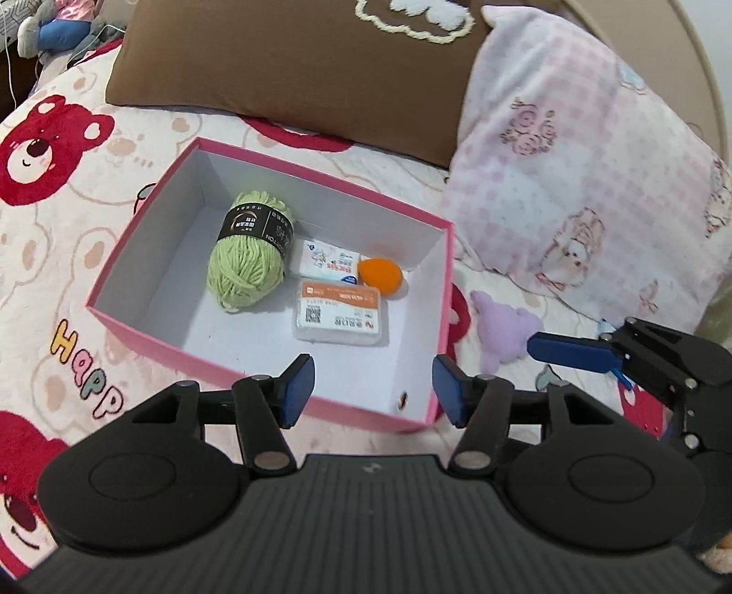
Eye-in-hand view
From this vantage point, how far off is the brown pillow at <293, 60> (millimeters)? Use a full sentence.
The estimated depth of the brown pillow at <293, 60> from the camera is 380 mm.
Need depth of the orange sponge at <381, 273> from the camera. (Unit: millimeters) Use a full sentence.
Measured from the camera, the orange sponge at <381, 273> is 376 mm away.
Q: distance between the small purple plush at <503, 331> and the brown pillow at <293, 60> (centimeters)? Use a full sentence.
As the crow flies, the small purple plush at <503, 331> to the brown pillow at <293, 60> is 45.0 cm.
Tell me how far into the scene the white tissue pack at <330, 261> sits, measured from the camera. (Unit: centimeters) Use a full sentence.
From the viewpoint of this photo, the white tissue pack at <330, 261> is 37.5 cm away.
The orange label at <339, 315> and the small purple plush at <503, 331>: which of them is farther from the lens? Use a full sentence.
Of the orange label at <339, 315> and the small purple plush at <503, 331>, the one farther from the camera is the small purple plush.
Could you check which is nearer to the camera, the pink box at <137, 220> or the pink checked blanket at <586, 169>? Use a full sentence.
Of the two, the pink box at <137, 220> and the pink checked blanket at <586, 169>, the one nearest the camera is the pink box.
